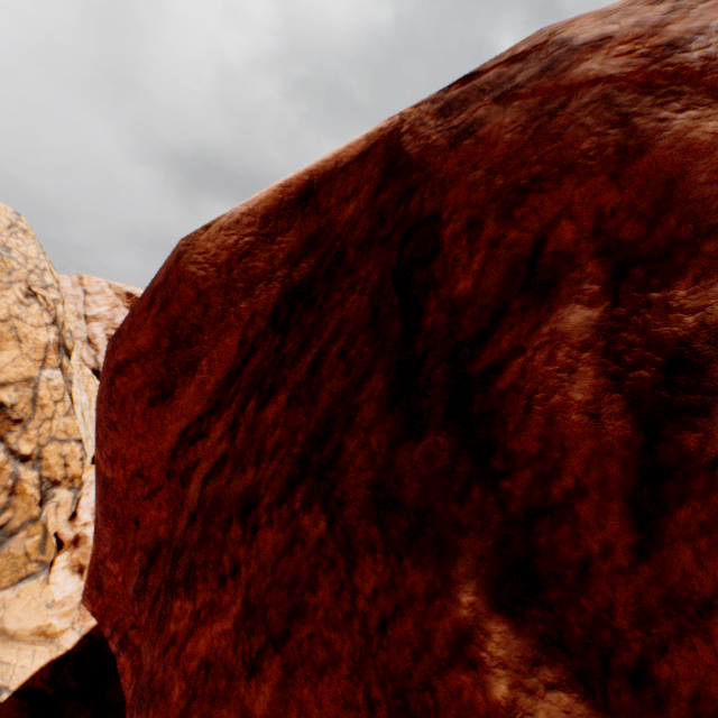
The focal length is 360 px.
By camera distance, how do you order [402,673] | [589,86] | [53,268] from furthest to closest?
[53,268] → [589,86] → [402,673]

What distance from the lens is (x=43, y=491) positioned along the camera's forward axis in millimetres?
18172

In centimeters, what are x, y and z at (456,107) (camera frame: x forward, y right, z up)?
(233, 63, 164)

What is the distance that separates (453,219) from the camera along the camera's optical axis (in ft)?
6.49

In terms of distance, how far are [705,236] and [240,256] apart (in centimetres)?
262

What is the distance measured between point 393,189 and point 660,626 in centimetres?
246

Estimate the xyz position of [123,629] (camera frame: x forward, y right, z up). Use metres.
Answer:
(3.99, -2.61, -3.01)

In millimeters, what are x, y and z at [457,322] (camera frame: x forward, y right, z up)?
(1882, 515, 191)

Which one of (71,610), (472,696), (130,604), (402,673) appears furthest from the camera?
(71,610)

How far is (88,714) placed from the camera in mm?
14539

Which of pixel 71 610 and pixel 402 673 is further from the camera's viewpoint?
pixel 71 610

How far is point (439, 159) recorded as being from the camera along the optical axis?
2160 mm

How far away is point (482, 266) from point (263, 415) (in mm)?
1622

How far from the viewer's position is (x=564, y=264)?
1.63 meters

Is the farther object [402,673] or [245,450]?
[245,450]

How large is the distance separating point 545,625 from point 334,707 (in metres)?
1.06

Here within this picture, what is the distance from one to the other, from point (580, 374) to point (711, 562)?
70 centimetres

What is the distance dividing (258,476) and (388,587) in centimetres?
105

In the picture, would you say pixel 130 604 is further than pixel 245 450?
Yes

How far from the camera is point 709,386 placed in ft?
4.16

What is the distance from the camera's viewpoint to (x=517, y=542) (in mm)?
1377

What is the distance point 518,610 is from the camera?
134cm

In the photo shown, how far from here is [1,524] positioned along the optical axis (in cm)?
1638
